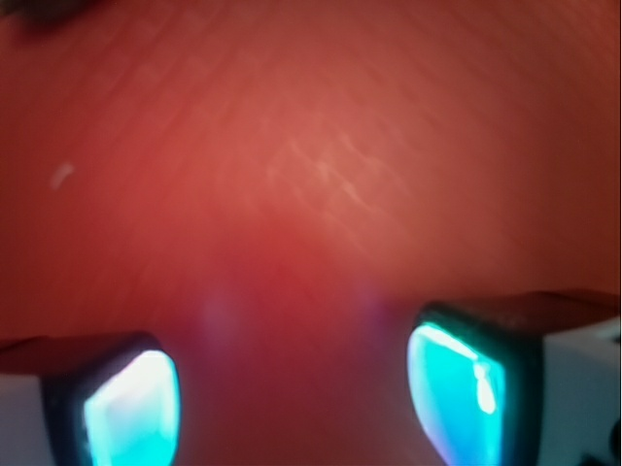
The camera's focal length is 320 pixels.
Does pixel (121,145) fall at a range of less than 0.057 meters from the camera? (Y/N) N
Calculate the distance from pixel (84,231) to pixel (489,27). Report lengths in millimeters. 132
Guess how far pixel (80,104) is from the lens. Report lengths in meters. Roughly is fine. 0.09
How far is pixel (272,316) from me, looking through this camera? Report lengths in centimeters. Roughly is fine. 9
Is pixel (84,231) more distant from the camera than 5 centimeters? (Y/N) Y
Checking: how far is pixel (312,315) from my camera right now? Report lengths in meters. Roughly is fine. 0.09
